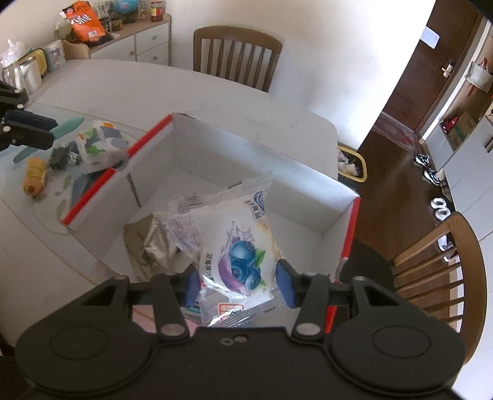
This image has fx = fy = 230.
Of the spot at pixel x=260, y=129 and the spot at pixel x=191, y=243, the spot at pixel x=260, y=129 is lower.
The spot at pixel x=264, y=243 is eighteen centimetres above the table.
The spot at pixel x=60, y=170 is zero centimetres above the table.
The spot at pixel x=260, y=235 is eighteen centimetres above the table.
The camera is thirty centimetres above the table.
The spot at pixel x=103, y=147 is four centimetres above the table.
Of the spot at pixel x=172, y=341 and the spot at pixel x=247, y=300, the spot at pixel x=247, y=300 is lower.
